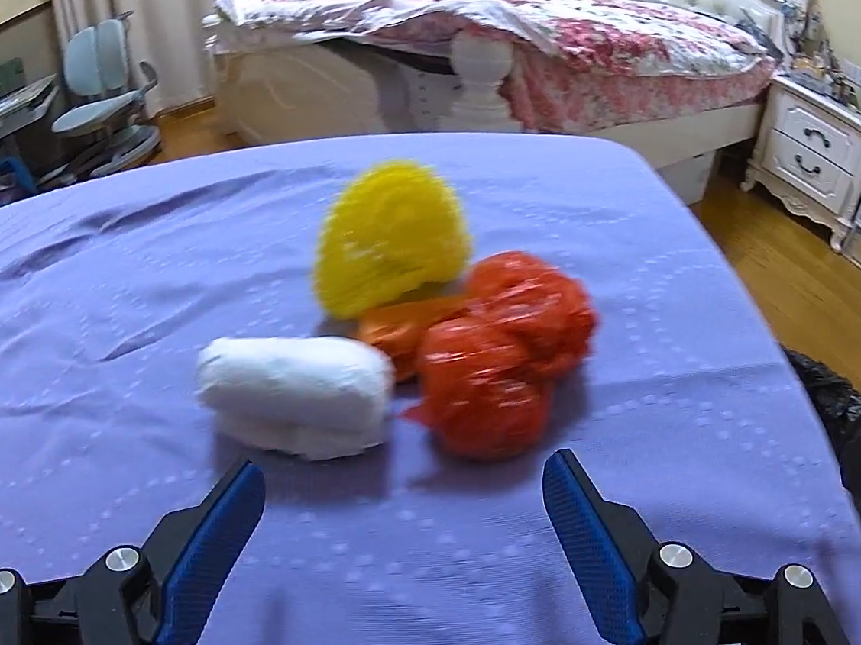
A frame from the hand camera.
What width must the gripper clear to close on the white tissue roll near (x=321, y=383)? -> 1.0 inches
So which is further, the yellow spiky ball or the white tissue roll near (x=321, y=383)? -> the yellow spiky ball
